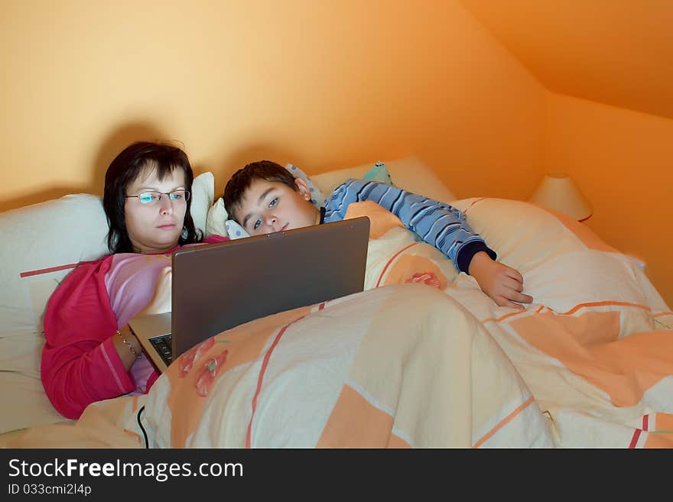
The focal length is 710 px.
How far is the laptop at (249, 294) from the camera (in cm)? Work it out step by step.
Opposite edges: (128, 326), (369, 226)
Actual size ~ 43.0 cm
Size in the image = sqrt((369 - 128)**2 + (326 - 226)**2) = 261 px
Distance from the camera = focal length * actual size / size in the image = 710 * 43.0 / 261 = 117.0 cm
